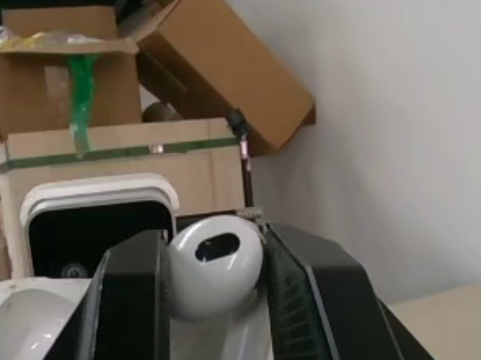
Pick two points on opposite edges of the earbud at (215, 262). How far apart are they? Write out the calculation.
True span ~ 1.5 cm
Edge pixels: (215, 215), (215, 316)
Span in the image = 316 - 215 = 101 px
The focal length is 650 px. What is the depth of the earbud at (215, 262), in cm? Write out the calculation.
Depth = focal length * true span / span in the image = 650 * 1.5 / 101 = 9.7 cm
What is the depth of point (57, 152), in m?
1.014
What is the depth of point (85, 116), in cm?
98.3
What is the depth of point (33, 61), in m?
1.030
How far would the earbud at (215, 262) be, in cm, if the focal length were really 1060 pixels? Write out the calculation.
Depth = focal length * true span / span in the image = 1060 * 1.5 / 101 = 15.7 cm
